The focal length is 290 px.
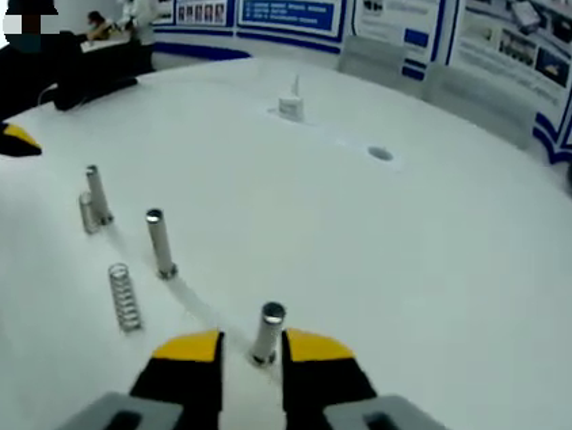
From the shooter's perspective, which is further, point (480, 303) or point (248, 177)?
point (248, 177)

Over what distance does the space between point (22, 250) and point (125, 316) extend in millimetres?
138

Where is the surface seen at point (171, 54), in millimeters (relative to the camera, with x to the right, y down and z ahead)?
(-1554, -2231, 3287)

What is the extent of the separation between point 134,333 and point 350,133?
428 millimetres

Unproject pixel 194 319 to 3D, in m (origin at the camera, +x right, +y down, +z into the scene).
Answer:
(-0.060, 0.071, 0.176)

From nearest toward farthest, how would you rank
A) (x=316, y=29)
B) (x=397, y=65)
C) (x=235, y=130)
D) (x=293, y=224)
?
(x=293, y=224) → (x=235, y=130) → (x=397, y=65) → (x=316, y=29)

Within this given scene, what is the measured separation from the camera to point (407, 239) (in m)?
0.27

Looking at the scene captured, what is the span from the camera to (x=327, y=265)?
0.23m

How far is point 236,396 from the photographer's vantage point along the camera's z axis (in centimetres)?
14.0

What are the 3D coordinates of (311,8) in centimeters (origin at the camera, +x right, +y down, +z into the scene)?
(25.9, -169.6, 191.7)

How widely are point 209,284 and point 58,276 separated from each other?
0.419 feet

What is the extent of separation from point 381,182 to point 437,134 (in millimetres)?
327

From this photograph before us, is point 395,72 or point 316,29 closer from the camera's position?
point 395,72

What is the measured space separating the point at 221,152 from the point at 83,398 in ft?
1.03

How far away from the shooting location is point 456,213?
319mm

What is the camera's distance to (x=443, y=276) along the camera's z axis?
0.772 feet

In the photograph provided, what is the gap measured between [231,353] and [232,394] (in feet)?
0.09

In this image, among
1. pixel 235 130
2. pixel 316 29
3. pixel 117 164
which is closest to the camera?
pixel 117 164

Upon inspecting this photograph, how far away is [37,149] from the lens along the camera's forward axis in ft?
0.59

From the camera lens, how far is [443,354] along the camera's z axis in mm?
172

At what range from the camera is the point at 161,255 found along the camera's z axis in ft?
0.60

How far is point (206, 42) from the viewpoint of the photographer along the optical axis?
2793mm
